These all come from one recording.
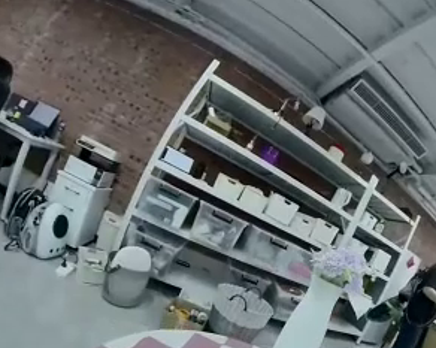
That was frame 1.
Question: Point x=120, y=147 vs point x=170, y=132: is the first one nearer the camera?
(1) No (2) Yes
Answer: 1

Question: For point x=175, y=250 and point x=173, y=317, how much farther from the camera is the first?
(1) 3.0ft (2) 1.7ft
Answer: 2

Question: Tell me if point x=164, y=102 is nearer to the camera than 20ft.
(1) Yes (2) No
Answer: 1

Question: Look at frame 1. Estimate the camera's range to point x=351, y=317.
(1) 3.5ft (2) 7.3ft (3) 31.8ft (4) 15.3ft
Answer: 2

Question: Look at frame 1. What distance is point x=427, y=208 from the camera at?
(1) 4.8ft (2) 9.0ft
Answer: 2

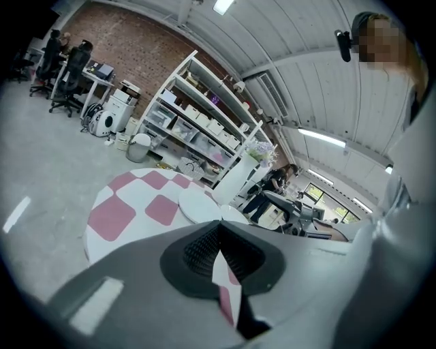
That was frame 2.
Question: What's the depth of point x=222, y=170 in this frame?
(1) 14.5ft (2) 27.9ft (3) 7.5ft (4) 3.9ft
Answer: 3

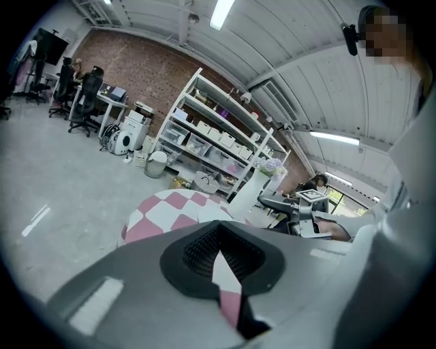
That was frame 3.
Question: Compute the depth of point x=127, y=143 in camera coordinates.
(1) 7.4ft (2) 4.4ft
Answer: 2

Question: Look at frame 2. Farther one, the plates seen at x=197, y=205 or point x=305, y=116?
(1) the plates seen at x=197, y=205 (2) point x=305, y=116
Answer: 2

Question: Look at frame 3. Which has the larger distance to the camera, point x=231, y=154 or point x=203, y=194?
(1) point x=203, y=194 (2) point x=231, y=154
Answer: 2

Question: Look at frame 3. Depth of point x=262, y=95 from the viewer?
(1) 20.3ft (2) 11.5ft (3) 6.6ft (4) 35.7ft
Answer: 3

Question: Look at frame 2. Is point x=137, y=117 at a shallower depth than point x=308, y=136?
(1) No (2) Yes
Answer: 2

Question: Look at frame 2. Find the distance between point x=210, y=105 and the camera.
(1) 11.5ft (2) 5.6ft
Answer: 2

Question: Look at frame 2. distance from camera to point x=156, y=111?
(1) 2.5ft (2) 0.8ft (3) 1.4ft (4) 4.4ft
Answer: 4

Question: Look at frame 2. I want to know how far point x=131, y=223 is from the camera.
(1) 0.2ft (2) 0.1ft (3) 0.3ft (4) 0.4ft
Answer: 4

